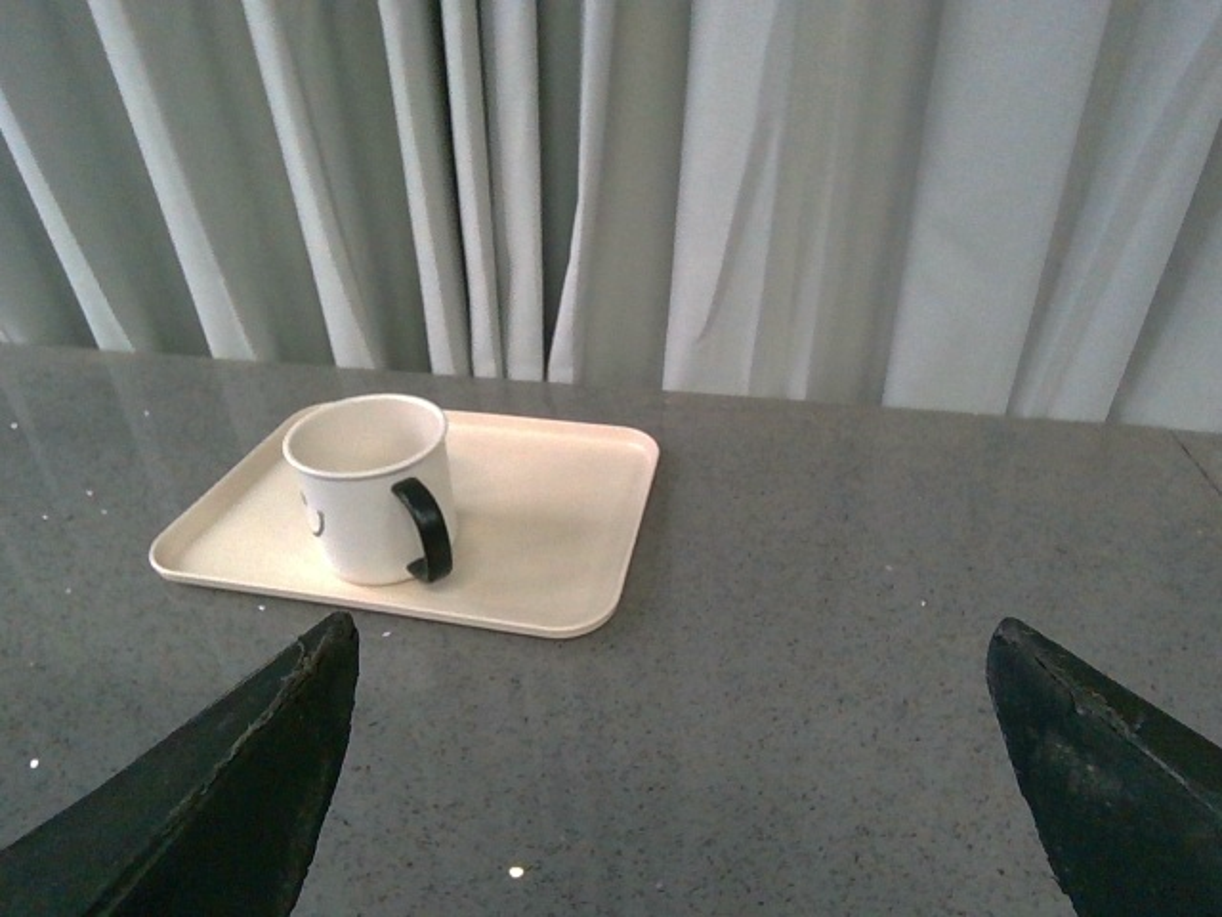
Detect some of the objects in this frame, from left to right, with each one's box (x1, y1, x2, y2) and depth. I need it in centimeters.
1. beige tray: [149, 411, 659, 638]; 53.3 cm
2. white mug: [283, 394, 458, 585]; 41.7 cm

